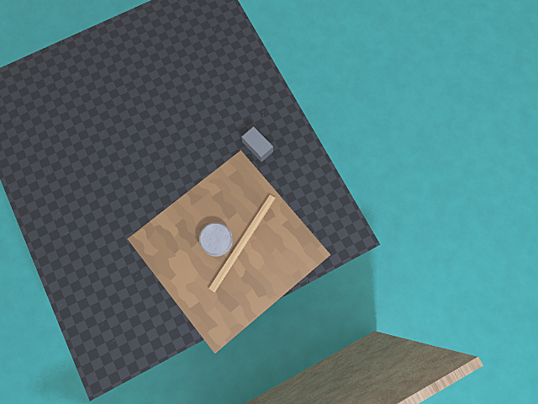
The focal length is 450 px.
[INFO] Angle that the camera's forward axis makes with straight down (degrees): 13
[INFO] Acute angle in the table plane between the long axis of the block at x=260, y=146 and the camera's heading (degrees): 42
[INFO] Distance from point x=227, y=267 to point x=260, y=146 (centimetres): 32.8
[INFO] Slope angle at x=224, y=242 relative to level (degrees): 1
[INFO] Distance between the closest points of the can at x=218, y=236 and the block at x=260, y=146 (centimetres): 20.3
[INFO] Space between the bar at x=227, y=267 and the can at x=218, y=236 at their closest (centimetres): 1.1
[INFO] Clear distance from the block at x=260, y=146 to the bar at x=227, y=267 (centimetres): 9.8
